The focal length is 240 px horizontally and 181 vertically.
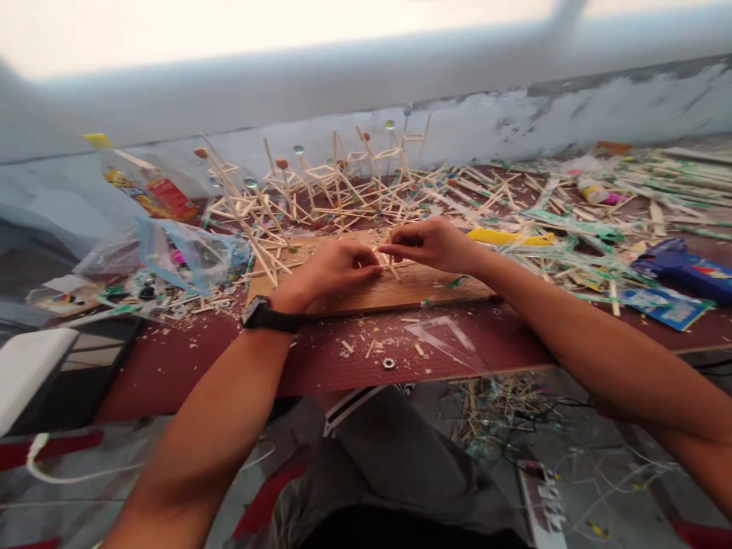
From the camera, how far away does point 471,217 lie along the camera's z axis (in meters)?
0.45

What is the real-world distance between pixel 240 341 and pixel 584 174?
74.6 centimetres

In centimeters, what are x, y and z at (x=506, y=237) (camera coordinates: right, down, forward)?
(21.1, -7.2, 36.4)

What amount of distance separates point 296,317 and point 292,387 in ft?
0.34

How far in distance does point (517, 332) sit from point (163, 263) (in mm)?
522

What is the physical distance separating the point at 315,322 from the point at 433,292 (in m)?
0.17

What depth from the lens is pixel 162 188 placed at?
0.47m

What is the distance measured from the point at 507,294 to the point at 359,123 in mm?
571

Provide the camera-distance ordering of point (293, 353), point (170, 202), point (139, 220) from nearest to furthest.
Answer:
point (293, 353) → point (139, 220) → point (170, 202)

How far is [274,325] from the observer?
0.796ft

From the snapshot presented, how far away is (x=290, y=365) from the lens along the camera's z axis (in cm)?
28.3

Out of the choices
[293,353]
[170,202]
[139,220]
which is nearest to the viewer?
[293,353]

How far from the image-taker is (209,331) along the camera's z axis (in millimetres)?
326

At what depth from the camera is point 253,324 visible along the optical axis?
235mm

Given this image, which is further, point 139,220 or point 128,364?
point 139,220

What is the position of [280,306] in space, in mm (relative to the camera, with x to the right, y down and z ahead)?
(-86, 43, 240)

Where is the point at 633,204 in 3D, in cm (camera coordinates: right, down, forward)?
(51.1, -17.6, 46.7)

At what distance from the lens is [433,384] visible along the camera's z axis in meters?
0.99

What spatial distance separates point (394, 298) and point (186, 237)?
1.034 ft

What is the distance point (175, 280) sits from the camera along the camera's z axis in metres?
0.37

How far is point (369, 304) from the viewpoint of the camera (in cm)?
31.2

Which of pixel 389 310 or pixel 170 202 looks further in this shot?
pixel 170 202
